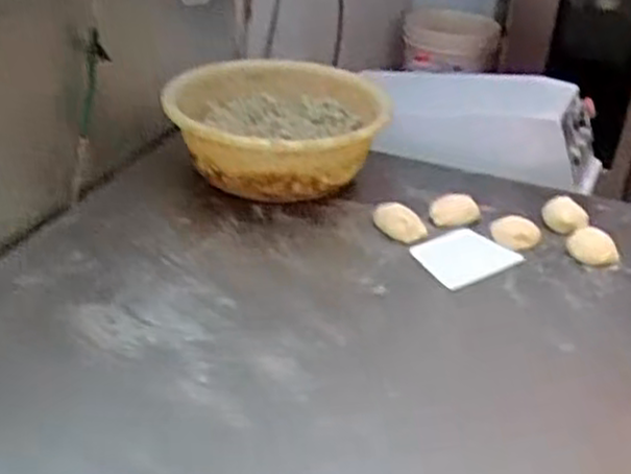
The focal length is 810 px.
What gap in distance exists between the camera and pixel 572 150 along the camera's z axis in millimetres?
1423

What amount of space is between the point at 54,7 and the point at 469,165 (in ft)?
2.221

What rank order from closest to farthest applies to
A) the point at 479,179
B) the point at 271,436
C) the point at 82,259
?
the point at 271,436
the point at 82,259
the point at 479,179

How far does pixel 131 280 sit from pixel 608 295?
582 mm

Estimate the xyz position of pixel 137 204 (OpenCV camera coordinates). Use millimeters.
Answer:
(-241, -44, 1099)

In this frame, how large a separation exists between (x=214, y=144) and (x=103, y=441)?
1.627 ft

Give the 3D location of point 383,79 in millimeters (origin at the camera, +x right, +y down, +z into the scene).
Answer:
(123, -286, 1482)

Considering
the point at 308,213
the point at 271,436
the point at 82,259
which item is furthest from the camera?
the point at 308,213

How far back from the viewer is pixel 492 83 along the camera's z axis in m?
1.513

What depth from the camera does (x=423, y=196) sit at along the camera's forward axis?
49.71 inches

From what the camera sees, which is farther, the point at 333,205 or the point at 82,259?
the point at 333,205

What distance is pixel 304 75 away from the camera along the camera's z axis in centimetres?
133.1

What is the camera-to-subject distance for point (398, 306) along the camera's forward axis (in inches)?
37.96

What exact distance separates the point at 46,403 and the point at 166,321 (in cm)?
17.3

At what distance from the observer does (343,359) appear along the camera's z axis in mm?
867

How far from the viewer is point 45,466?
70.8cm

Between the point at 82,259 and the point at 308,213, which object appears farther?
the point at 308,213

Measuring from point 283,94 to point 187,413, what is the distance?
70.6 cm

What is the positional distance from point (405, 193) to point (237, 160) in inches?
11.28

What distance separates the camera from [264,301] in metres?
0.951

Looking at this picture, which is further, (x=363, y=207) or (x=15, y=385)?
(x=363, y=207)

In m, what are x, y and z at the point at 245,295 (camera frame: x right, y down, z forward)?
(-0.083, 0.070, 0.966)

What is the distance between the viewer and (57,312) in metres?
0.915
